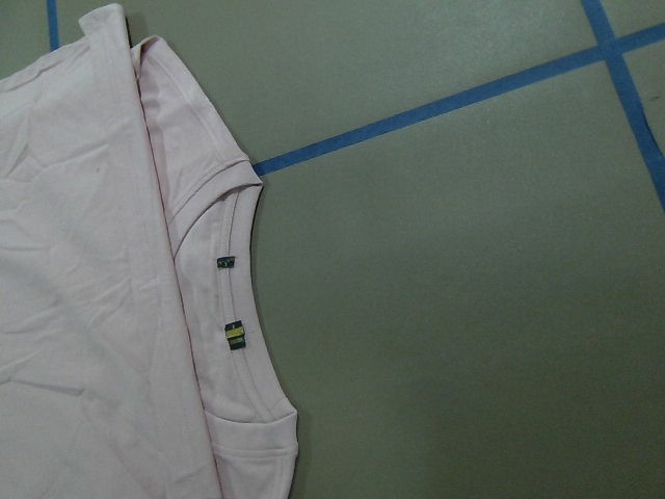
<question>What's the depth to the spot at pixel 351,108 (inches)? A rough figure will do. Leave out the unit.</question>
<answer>13</answer>
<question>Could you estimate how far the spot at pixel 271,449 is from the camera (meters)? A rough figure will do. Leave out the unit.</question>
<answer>0.30</answer>
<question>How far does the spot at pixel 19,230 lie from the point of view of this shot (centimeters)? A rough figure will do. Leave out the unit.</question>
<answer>39</answer>
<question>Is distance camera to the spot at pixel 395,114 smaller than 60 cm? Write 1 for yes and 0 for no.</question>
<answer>1</answer>
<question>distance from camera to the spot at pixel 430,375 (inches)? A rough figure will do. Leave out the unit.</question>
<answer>11</answer>
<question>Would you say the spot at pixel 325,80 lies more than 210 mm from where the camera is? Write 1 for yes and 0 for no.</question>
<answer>1</answer>
